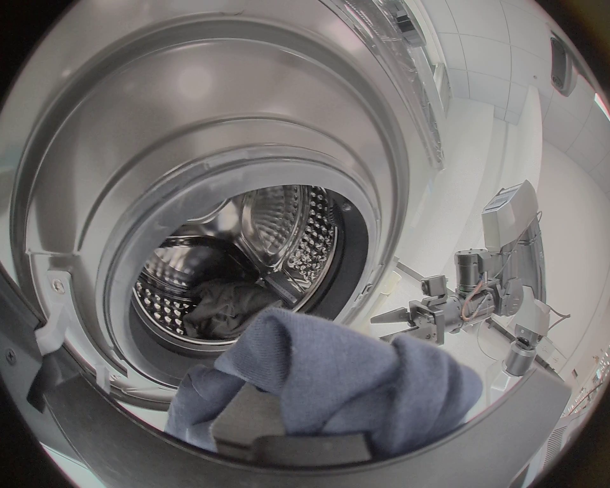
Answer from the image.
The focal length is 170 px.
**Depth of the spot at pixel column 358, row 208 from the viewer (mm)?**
152 mm.

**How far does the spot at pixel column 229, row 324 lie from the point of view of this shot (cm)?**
28 cm.

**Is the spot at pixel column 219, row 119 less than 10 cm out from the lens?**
Yes.

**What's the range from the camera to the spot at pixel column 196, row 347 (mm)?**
197 mm.

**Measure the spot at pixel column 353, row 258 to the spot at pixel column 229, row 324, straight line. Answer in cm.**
25 cm.

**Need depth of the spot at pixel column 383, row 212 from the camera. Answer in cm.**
20 cm.

